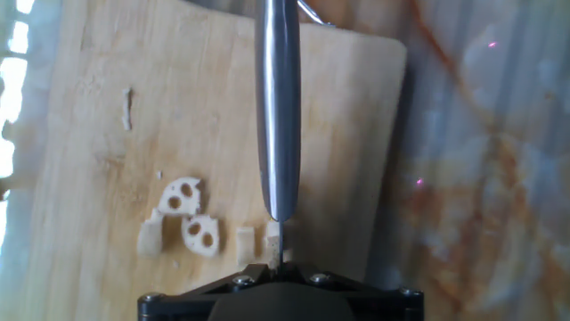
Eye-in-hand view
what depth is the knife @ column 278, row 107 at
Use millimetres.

146 millimetres

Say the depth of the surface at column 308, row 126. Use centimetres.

27.3 centimetres

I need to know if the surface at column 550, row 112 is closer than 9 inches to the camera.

no

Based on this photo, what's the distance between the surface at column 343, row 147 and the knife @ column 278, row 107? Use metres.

0.135 metres

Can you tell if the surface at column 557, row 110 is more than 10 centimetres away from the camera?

yes

